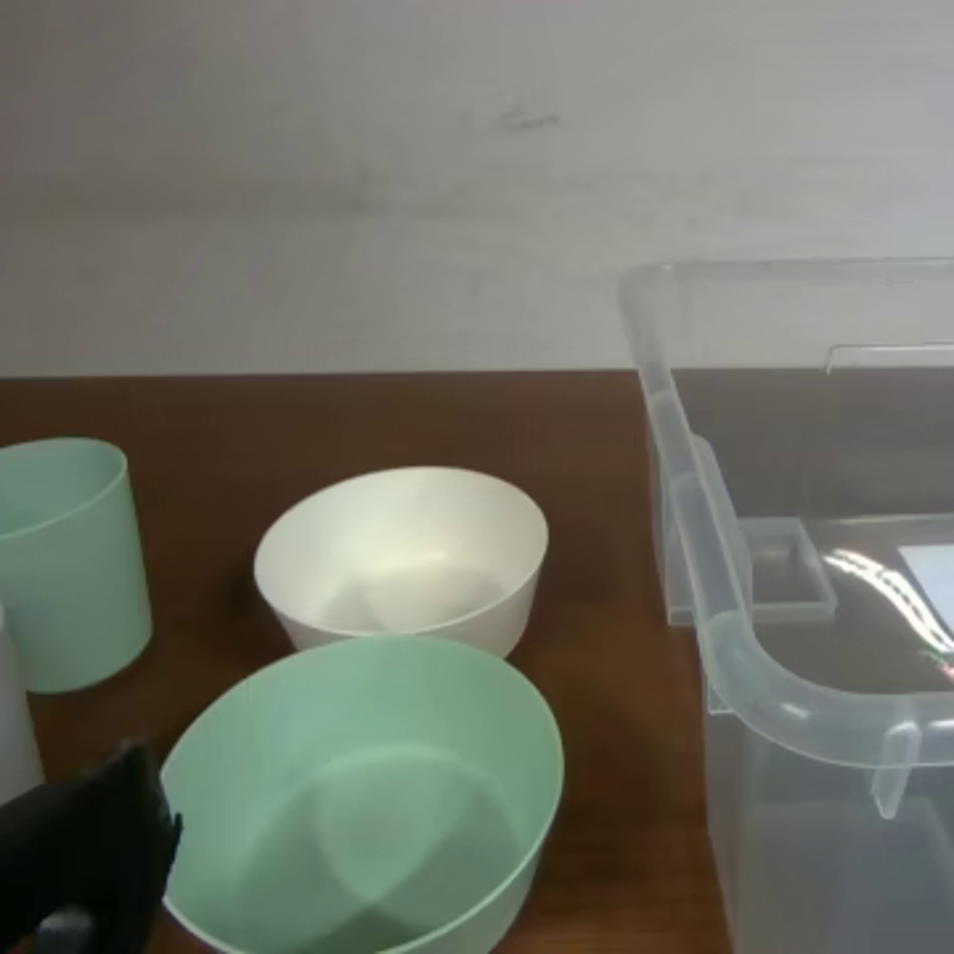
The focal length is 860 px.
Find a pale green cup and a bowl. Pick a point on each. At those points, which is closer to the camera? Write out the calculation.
Pale green cup: pixel (46, 547), depth ≈ 30.7 cm
Bowl: pixel (406, 555), depth ≈ 40.4 cm
Comparison: 30.7 < 40.4
Answer: pale green cup
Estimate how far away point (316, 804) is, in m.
0.294
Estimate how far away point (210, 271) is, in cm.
60.3
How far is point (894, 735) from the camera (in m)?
0.152
